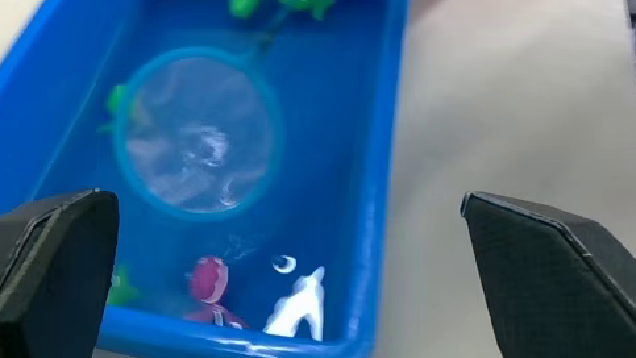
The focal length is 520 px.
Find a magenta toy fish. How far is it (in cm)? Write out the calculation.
Position in the image: (210, 278)
Edges: (203, 300), (217, 258)
Apparent span = √((217 - 203)² + (300 - 258)²) = 44 px
Actual span ≈ 2.0 cm
Depth = focal length · actual span / apparent span = 520 · 2.0 / 44 = 23.6 cm
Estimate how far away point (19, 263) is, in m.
0.065
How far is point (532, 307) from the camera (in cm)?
7.9
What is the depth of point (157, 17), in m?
0.343
